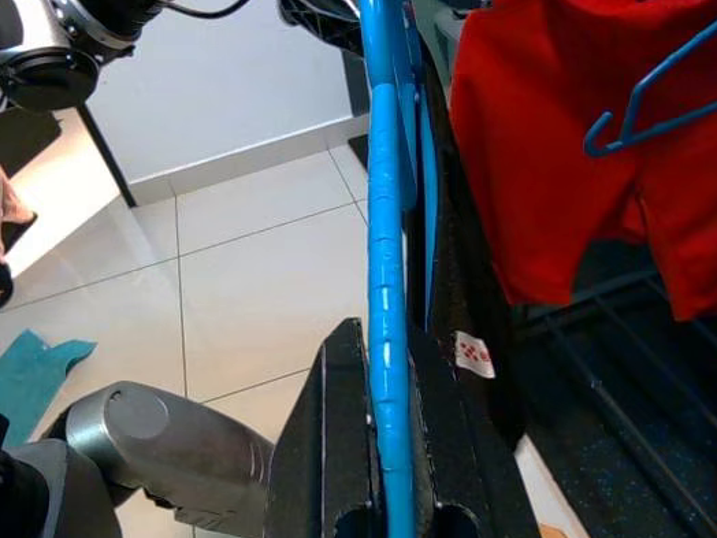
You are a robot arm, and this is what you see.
the spot at pixel [486, 22] to the spot at pixel [84, 478] depth separation = 16 centimetres
the spot at pixel [527, 121] distance to camera = 56 centimetres
the spot at pixel [178, 509] depth (from camera) = 47 centimetres
distance from camera to the spot at pixel [673, 448] = 92 centimetres
camera range to the spot at pixel [591, 445] = 96 centimetres
depth to the spot at pixel [132, 460] = 41 centimetres
range the spot at pixel [178, 509] to the spot at pixel [132, 460] = 8 centimetres
the spot at pixel [591, 445] to the spot at pixel [84, 478] straight line = 84 centimetres
